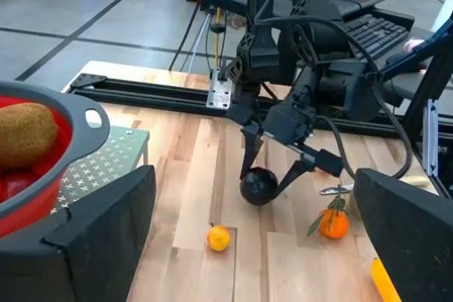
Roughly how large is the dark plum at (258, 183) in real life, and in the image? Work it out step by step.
Physical size ≈ 5.8 cm
Edges: (258, 167), (258, 205)
Size in the image = 205 - 167 = 38 px
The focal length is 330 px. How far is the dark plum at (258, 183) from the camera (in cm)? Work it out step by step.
Distance = focal length * physical size / size in the image = 330 * 5.8 / 38 = 50.4 cm
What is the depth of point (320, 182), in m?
0.575
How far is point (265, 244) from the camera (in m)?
0.461
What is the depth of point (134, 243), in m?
0.089
